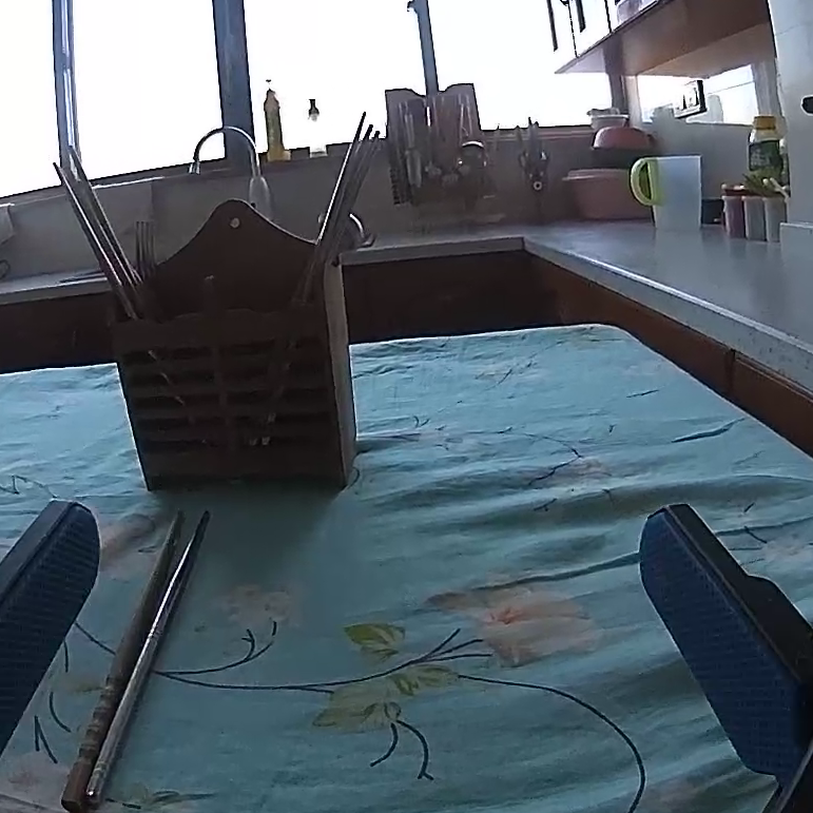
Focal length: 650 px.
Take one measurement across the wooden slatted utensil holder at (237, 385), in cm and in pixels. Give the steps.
Real span ≈ 18.8 cm
Edge pixels: (219, 204), (241, 478)
Span in pixels = √((241 - 219)² + (478 - 204)²) = 275 px
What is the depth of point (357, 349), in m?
0.731
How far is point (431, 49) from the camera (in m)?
2.032
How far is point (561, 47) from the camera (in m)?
1.773
